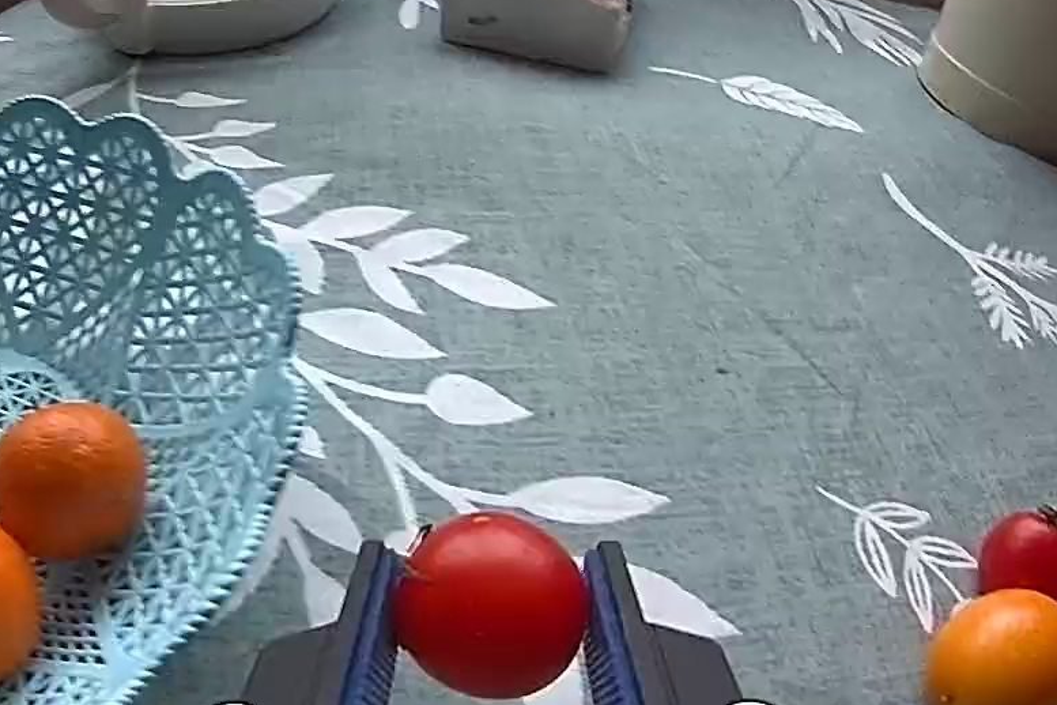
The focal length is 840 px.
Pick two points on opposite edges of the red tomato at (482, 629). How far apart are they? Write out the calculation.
True size ≈ 2.7 cm
Edges: (459, 691), (523, 520)
Size in the image = sqrt((523 - 459)^2 + (691 - 520)^2) = 183 px
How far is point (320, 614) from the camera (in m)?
0.187
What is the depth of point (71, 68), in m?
0.371
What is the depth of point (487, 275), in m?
0.281
